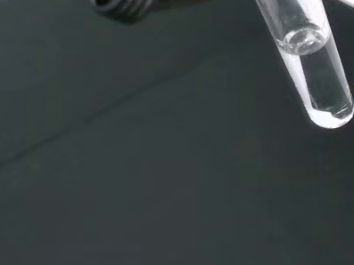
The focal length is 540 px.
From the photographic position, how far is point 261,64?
63.4cm

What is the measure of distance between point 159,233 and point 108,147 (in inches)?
4.89

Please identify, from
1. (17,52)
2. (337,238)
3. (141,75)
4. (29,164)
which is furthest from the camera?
(17,52)

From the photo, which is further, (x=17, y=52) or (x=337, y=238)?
(x=17, y=52)

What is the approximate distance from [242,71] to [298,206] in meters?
0.19

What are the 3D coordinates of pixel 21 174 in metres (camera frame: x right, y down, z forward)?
(-0.163, 0.044, 0.566)

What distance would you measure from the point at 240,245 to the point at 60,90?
0.30 meters

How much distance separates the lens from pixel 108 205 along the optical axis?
1.719 feet

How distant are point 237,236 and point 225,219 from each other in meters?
0.02

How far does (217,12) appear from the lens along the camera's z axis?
71.5 centimetres

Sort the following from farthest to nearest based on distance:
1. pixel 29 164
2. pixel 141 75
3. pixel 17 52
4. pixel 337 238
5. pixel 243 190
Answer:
pixel 17 52 → pixel 141 75 → pixel 29 164 → pixel 243 190 → pixel 337 238

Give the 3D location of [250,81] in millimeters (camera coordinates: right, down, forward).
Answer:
(83, -58, 617)

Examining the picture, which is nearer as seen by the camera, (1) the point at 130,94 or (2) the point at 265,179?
(2) the point at 265,179

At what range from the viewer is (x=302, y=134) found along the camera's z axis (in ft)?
1.82

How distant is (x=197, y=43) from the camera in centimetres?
67.5

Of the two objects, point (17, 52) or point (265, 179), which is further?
point (17, 52)

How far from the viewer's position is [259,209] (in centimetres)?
50.1

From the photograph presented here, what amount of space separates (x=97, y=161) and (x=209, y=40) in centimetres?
22.2

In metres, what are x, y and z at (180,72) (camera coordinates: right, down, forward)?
(0.004, -0.071, 0.643)

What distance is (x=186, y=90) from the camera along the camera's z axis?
62.0 centimetres

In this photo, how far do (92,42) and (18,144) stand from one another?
0.18m

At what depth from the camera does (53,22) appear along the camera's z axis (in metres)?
0.75

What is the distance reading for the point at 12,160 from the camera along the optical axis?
1.906 feet
